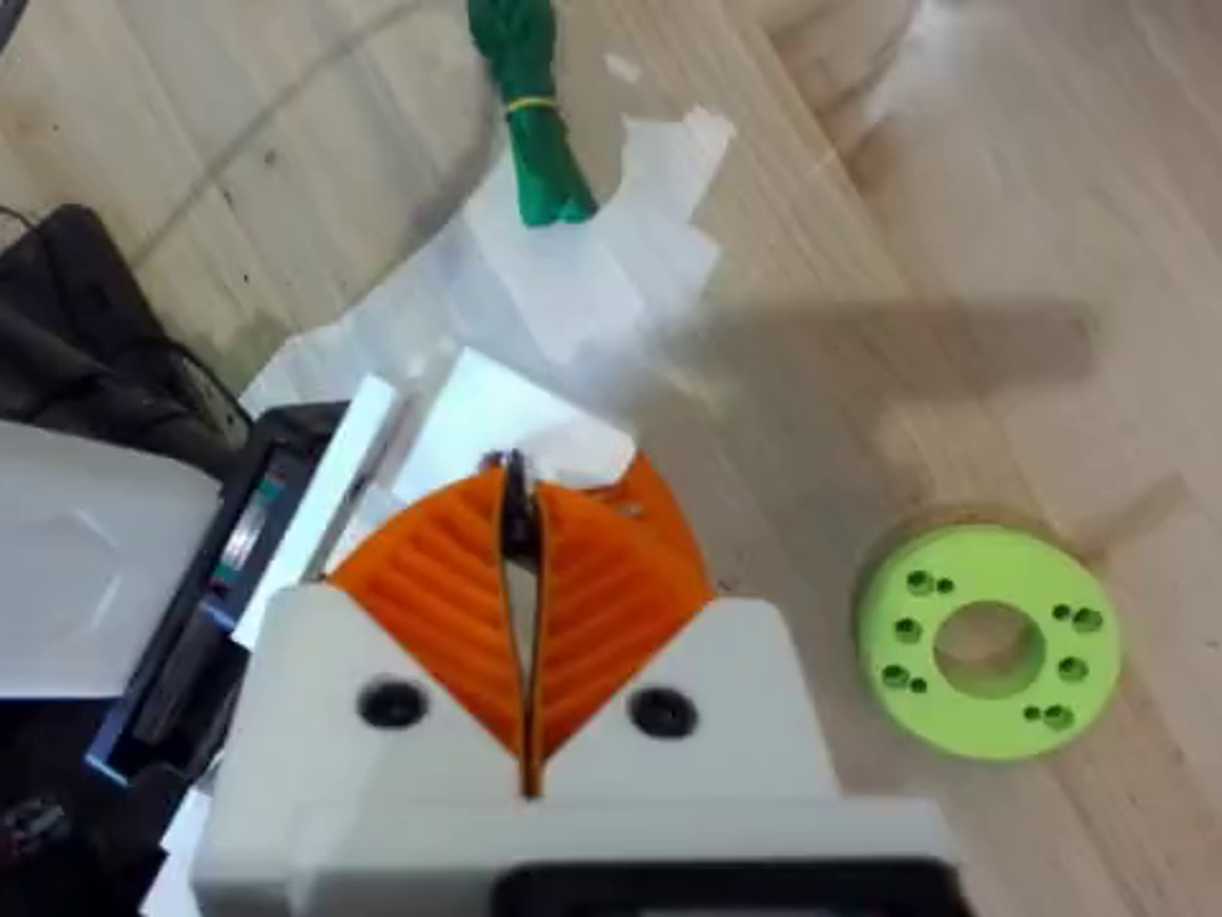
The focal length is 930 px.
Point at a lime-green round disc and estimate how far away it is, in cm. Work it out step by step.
Position in the image: (1001, 717)
Edge pixels: (990, 526), (990, 757)
Size in the image = 757 - 526 = 231 px
Real size ≈ 8.9 cm
Distance = focal length × real size / size in the image = 930 × 8.9 / 231 = 35.8 cm
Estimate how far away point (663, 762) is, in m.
0.123
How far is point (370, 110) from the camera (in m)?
0.399
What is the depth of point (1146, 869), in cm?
35.9
